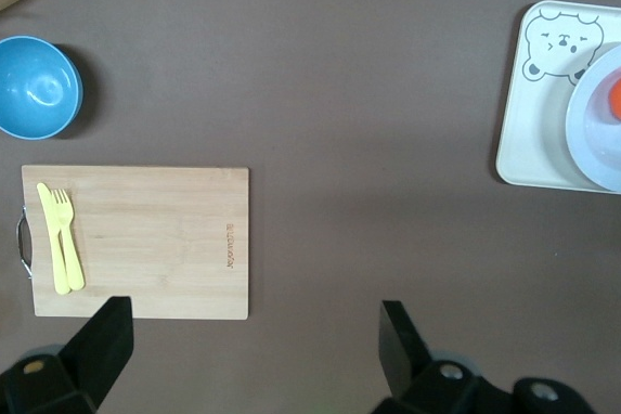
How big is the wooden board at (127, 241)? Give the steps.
Real size ≈ 32.3 cm
Edges: (31, 240), (247, 244)
Size in pixels = √((247 - 31)² + (244 - 240)²) = 216 px
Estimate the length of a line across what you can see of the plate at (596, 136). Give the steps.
Real size ≈ 18.1 cm
Edges: (596, 61), (596, 183)
Size in pixels = 183 - 61 = 122 px
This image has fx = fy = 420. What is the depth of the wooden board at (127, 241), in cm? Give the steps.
Distance = focal length × real size / size in pixels = 420 × 32.3 / 216 = 62.8 cm
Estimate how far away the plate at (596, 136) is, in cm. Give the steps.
Distance = focal length × real size / size in pixels = 420 × 18.1 / 122 = 62.3 cm
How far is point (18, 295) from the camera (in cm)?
65.0
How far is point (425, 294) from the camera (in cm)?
66.2
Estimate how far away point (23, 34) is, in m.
0.587
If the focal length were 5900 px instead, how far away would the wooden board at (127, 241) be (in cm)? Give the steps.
Distance = focal length × real size / size in pixels = 5900 × 32.3 / 216 = 882.3 cm
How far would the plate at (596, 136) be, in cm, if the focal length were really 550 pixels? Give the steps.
Distance = focal length × real size / size in pixels = 550 × 18.1 / 122 = 81.6 cm
